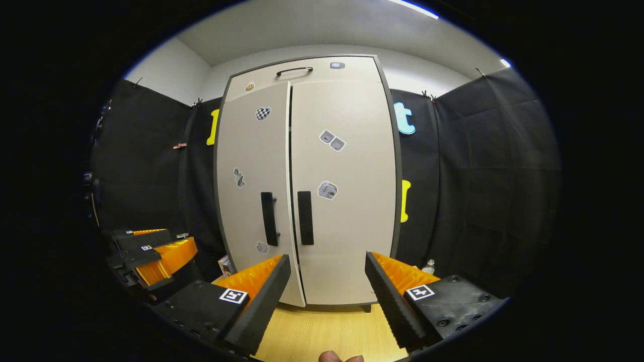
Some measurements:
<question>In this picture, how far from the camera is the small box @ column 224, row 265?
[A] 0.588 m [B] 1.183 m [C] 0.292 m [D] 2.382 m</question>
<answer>A</answer>
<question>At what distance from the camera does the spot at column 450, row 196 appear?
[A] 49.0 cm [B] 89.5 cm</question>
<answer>B</answer>
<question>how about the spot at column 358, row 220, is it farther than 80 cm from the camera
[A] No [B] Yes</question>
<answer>A</answer>
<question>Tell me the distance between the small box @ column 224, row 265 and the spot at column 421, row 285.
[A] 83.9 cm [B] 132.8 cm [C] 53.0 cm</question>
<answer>A</answer>
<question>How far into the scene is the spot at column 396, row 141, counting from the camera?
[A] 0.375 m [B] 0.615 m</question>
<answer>A</answer>
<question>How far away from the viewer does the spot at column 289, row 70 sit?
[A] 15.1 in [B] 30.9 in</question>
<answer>A</answer>
